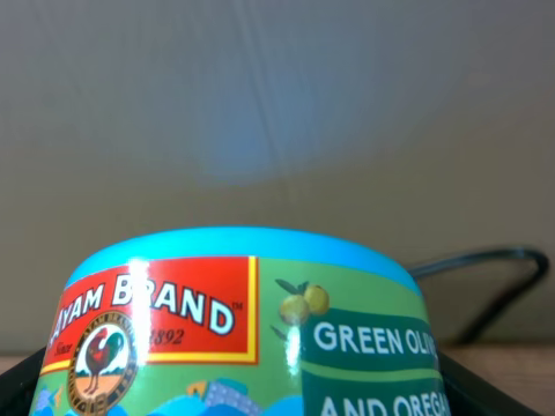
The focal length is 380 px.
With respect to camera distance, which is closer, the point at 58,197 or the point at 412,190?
the point at 412,190

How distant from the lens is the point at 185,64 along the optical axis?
0.506 feet

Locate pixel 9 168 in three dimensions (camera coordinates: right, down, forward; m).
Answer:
(-0.152, -0.023, 0.199)

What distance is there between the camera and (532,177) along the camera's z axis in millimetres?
164

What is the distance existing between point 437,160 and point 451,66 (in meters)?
0.039

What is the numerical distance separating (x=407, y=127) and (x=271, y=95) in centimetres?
5.8

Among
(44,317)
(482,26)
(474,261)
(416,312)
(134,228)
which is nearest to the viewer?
(416,312)

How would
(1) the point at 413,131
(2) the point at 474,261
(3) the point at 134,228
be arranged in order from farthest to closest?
(3) the point at 134,228 → (2) the point at 474,261 → (1) the point at 413,131

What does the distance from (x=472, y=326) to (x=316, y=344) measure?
207 millimetres

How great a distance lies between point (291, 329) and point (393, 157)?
134mm

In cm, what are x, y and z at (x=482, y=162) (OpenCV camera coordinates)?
(8.5, -1.9, 16.3)

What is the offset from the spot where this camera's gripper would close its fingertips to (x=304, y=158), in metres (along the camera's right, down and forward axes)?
(0.021, -0.057, 0.079)

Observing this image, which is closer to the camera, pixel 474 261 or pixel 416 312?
pixel 416 312

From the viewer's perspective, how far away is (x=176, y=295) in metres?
0.048

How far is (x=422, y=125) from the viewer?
157mm

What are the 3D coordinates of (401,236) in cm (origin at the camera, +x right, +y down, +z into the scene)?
(6.1, 1.4, 19.1)

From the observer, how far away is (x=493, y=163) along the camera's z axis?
163 mm

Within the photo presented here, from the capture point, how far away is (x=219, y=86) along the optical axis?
0.519 feet

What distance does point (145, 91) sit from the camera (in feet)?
0.537

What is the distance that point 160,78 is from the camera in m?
0.159

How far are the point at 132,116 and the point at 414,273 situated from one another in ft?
0.534

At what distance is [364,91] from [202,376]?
13.5 cm

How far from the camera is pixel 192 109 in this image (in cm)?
16.6

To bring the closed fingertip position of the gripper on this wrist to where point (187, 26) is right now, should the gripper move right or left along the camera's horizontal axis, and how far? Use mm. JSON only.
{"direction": "left", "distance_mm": 26}

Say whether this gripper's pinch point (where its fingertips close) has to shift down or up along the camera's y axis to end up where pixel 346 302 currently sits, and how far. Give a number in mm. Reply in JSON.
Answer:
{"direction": "up", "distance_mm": 22}

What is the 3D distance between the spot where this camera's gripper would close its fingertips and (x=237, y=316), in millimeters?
52

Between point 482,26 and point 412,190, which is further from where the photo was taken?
point 412,190
